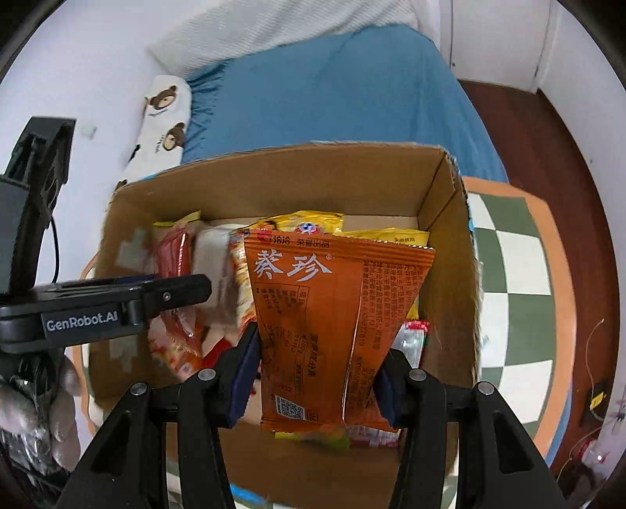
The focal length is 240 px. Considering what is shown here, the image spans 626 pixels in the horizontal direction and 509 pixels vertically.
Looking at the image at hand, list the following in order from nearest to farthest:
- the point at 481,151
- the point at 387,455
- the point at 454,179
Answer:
1. the point at 454,179
2. the point at 387,455
3. the point at 481,151

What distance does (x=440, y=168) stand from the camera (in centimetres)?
14.7

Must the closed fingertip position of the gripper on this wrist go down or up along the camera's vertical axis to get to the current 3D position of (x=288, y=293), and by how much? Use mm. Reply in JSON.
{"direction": "up", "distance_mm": 27}

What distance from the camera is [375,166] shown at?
6.65 inches

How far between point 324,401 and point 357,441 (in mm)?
144

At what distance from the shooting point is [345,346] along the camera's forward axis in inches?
3.42

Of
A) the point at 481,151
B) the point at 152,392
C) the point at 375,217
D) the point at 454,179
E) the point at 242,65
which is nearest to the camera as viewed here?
the point at 152,392

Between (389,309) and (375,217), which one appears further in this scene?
(375,217)

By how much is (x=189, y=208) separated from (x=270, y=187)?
0.363 ft

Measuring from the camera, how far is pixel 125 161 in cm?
83.5

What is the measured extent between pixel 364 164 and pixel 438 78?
2.856 ft

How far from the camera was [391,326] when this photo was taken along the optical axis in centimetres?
8.0

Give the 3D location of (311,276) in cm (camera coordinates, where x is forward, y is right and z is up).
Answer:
(8.4, 0.0, -0.3)

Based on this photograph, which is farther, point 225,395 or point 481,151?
point 481,151

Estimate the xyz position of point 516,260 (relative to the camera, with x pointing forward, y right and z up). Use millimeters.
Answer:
(194, 224, 7)

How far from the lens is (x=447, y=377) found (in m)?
0.132

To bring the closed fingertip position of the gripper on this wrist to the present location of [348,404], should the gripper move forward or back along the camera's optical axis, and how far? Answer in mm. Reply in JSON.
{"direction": "back", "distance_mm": 34}

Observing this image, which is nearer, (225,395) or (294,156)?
(225,395)

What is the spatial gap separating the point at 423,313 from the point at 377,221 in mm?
103

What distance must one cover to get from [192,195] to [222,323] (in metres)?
0.139

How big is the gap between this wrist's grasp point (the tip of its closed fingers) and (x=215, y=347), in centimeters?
15.8

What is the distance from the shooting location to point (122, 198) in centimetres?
21.2

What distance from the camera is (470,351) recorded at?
110 millimetres

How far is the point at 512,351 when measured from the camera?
0.554ft

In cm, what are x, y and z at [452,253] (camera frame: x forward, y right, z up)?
(14.4, 9.5, 0.9)

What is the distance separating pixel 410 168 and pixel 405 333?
13.1 cm

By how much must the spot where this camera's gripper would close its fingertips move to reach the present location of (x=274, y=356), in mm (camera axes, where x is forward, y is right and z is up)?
(-31, -17, -2)
